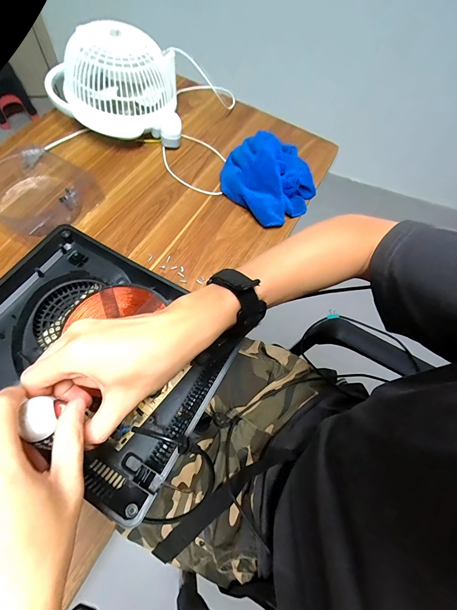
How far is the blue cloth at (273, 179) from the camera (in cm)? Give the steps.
Endpoints: (231, 152), (305, 213)
Real size ≈ 19.1 cm
Size in pixels = sqrt((305 - 231)^2 + (213 - 152)^2) = 96 px
Focal length ≈ 300 px
Depth = focal length * real size / size in pixels = 300 * 19.1 / 96 = 59.7 cm
